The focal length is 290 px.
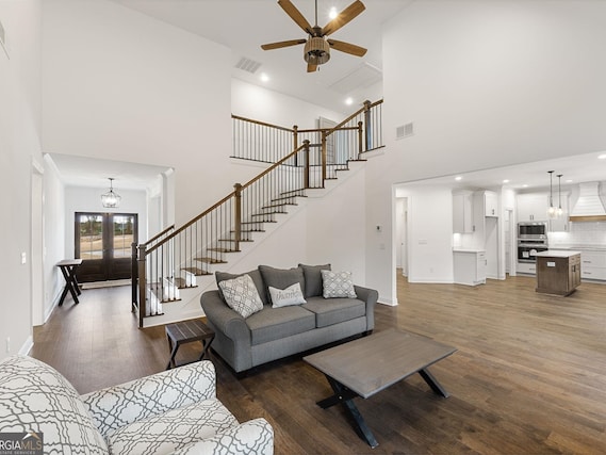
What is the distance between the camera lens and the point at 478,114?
174 inches

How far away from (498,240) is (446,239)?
191 cm

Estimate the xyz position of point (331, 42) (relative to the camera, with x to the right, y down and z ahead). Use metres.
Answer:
(0.36, -2.31, 3.62)

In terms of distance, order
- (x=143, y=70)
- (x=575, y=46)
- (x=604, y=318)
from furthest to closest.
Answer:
(x=143, y=70)
(x=604, y=318)
(x=575, y=46)

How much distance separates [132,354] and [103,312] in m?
2.43

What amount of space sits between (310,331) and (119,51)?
5804mm

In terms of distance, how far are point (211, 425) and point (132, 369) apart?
2.27 m

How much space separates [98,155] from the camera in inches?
202

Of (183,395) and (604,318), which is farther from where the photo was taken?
(604,318)

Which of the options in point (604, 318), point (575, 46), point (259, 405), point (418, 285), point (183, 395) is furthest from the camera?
point (418, 285)

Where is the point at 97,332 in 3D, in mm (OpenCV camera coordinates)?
(-3019, 1555, 4453)

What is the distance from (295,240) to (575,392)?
4.66 meters

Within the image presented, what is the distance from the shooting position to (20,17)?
3.39 meters

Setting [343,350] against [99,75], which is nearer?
[343,350]

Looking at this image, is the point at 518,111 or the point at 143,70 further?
the point at 143,70

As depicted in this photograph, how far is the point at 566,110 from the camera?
3530mm

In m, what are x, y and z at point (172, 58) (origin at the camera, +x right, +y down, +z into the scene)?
(-2.57, -3.34, 5.89)

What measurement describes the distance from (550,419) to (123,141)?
6761 mm

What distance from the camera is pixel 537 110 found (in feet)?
12.4

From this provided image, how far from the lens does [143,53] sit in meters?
5.58

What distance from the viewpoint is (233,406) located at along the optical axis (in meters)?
2.56

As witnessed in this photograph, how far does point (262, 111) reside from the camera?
8.71 metres

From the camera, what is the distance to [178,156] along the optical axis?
19.4ft
